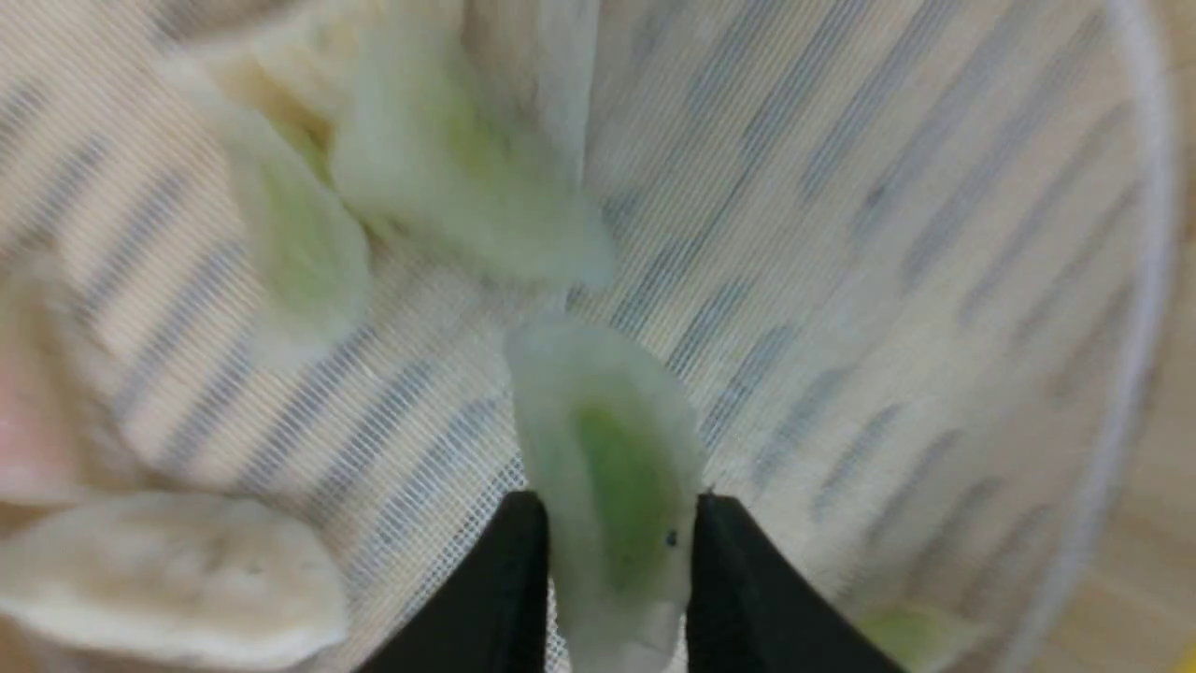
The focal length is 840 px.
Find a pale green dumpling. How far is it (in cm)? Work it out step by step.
Location: (450, 174)
Opposite edges: (358, 71), (543, 283)
Size in pixels = √((543 - 358)² + (283 - 71)²) = 281 px
Actual size ≈ 4.4 cm
Depth = focal length × actual size / size in pixels = 840 × 4.4 / 281 = 13.2 cm
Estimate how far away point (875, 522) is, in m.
0.18
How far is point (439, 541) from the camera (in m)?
0.16
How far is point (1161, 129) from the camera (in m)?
0.18
